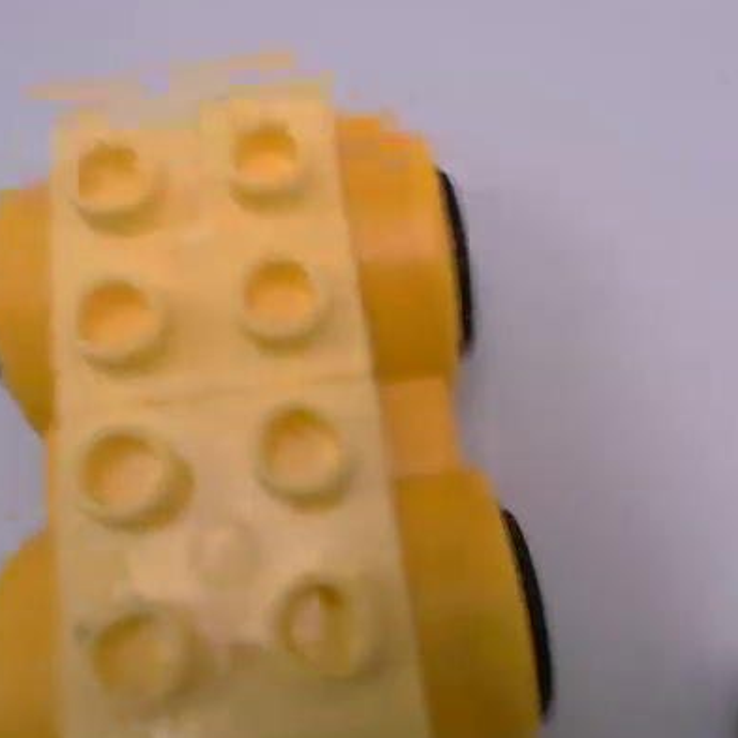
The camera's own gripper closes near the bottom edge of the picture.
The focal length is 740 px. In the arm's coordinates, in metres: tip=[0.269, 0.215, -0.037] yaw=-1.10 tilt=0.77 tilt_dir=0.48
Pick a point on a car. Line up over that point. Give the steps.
Car: at (218, 487)
Where the gripper would land: (386, 708)
Gap right in the picture ≈ -0.014 m
Gap up in the picture ≈ 0.019 m
Picture right, in the arm's axes = (cos(yaw), sin(yaw)) = (cos(-1.10), sin(-1.10)) = (0.454, -0.891)
Picture up, in the arm's axes = (-sin(yaw), cos(yaw)) = (0.891, 0.454)
Move = gap right × picture right + gap up × picture up = -0.014 × (0.454, -0.891) + 0.019 × (0.891, 0.454) = (0.011, 0.021) m
Goal = tip + move = (0.269, 0.215) + (0.011, 0.021) = (0.280, 0.236) m
Length of the move = √(0.011² + 0.021²) = 0.024 m
Lined up before moving (within 0.02 m)? 0.024 ≥ 0.02, so no
